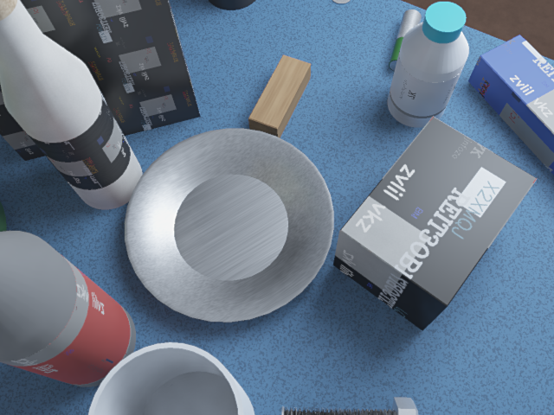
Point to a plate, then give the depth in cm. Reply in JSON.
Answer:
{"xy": [228, 225], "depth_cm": 47.1}

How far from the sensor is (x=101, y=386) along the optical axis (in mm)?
320

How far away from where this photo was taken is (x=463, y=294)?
0.444 metres

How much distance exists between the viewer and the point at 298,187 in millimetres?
475

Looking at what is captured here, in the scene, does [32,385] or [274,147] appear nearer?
[32,385]

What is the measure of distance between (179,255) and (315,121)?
17.8 cm

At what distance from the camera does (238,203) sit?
0.479 metres

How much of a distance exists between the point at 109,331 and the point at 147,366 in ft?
0.133

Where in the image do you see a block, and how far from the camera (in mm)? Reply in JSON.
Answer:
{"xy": [280, 96], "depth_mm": 500}

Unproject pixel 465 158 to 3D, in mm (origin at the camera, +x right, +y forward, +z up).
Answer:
(138, 406, 36)

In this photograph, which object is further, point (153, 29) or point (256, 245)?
point (256, 245)

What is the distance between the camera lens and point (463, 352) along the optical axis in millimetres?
426

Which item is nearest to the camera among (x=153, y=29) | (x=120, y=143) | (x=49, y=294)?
(x=49, y=294)

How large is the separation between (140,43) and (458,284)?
290mm

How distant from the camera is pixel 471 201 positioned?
0.392 metres

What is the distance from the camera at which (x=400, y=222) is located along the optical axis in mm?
387

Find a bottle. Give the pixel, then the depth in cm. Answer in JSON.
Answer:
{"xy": [428, 66], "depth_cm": 43.6}

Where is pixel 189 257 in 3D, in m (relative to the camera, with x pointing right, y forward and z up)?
(-0.074, 0.460, -0.042)

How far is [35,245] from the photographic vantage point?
0.298 m

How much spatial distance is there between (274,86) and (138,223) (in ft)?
0.574
